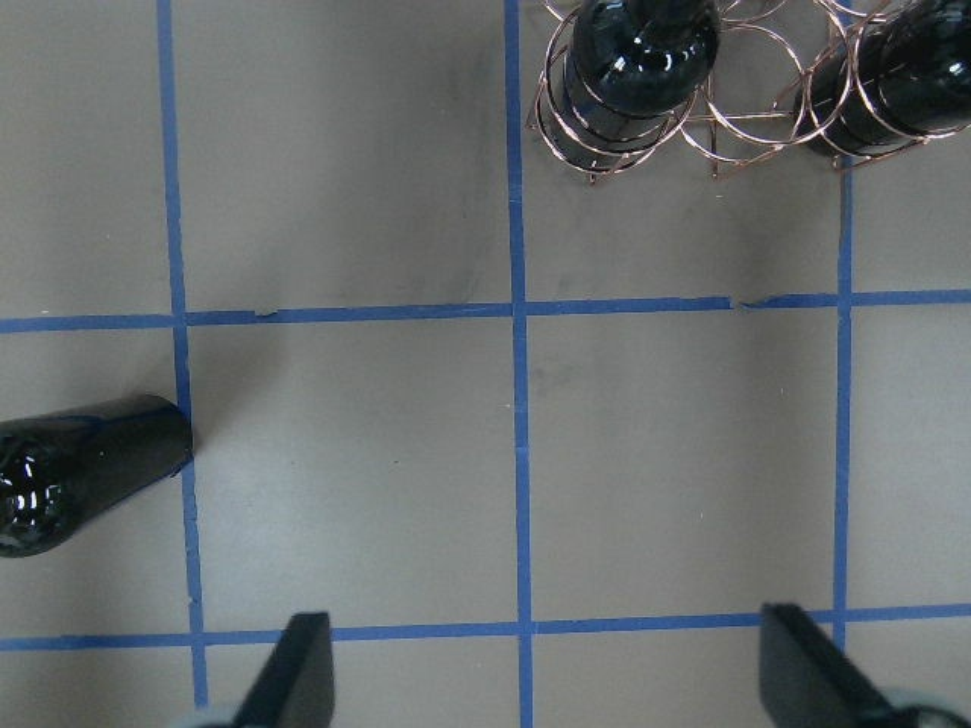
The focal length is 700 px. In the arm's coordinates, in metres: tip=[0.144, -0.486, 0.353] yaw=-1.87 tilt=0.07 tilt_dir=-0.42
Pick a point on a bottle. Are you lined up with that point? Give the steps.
Bottle: at (72, 463)
Spot straight below the gripper: (503, 430)
Error right in the picture ≈ -0.230 m
Error up in the picture ≈ 0.006 m (measured in the arm's xy plane; from this camera angle, the point appears below the landing spot)
Picture right, in the arm's axes = (cos(yaw), sin(yaw)) = (cos(-1.87), sin(-1.87)) = (-0.295, -0.956)
Picture up, in the arm's axes = (-sin(yaw), cos(yaw)) = (0.956, -0.295)
Move = error right × picture right + error up × picture up = -0.230 × (-0.295, -0.956) + 0.006 × (0.956, -0.295) = (0.074, 0.218) m
Target = tip + move = (0.144, -0.486) + (0.074, 0.218) = (0.218, -0.268) m
Length of the move = √(0.074² + 0.218²) = 0.230 m
Lined up (within 0.02 m)? 0.230 ≥ 0.02, so no
